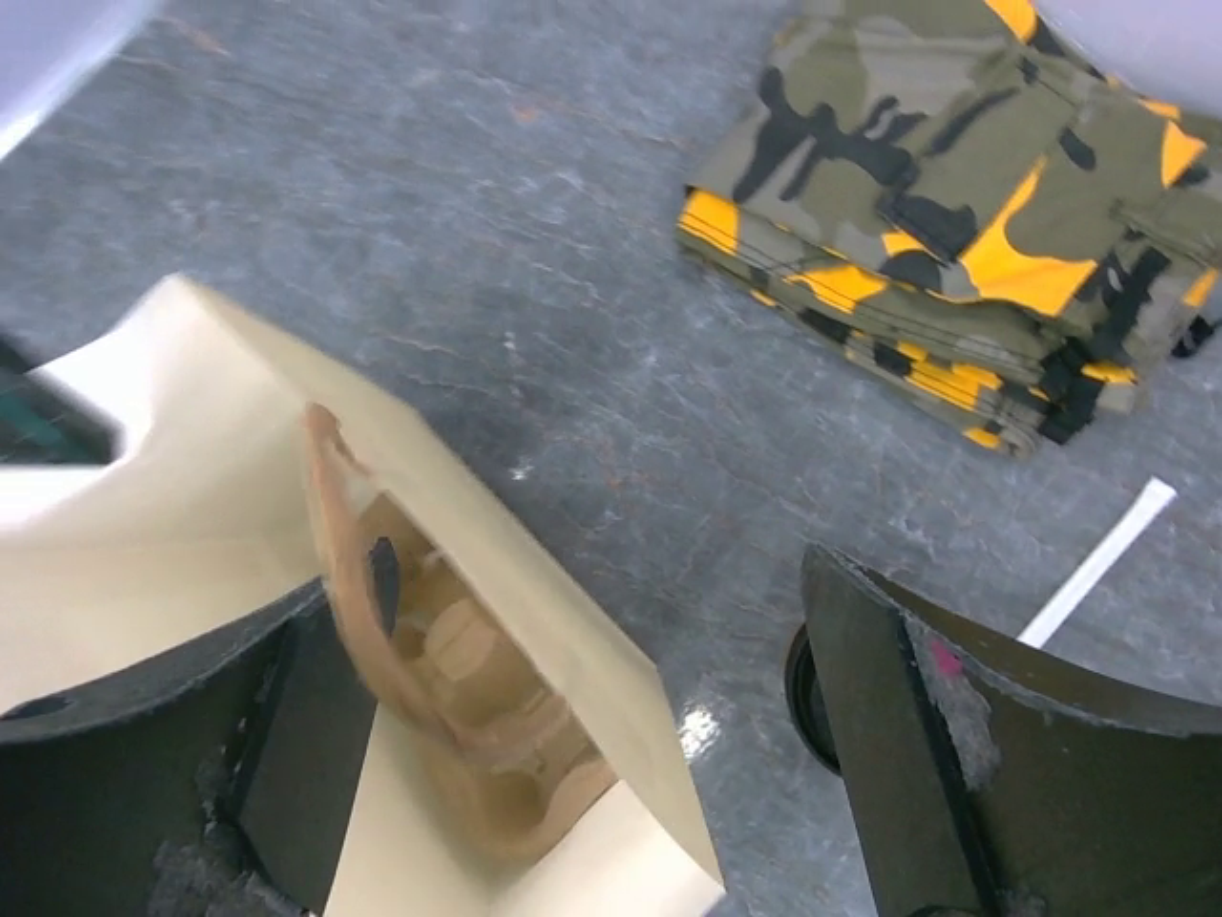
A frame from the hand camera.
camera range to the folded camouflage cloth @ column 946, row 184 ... 434 millimeters
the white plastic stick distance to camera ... 441 millimeters
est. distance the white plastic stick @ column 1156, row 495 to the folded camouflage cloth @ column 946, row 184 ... 224 millimeters
